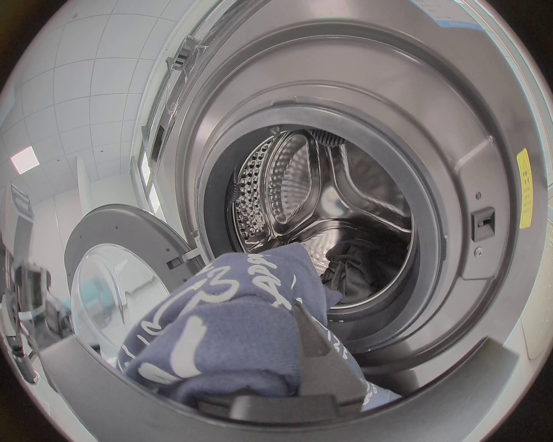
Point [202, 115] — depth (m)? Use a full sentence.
From where the picture was taken, point [202, 115] is about 0.16 metres away.
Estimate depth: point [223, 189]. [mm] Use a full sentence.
Point [223, 189] has a depth from the camera of 233 millimetres.
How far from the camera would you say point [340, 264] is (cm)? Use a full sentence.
In this image, the depth of point [340, 264] is roughly 29 centimetres.
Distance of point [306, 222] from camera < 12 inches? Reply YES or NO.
NO
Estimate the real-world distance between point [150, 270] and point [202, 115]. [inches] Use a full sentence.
The distance from point [150, 270] to point [202, 115] is 11 inches.
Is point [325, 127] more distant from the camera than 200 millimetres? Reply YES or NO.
NO
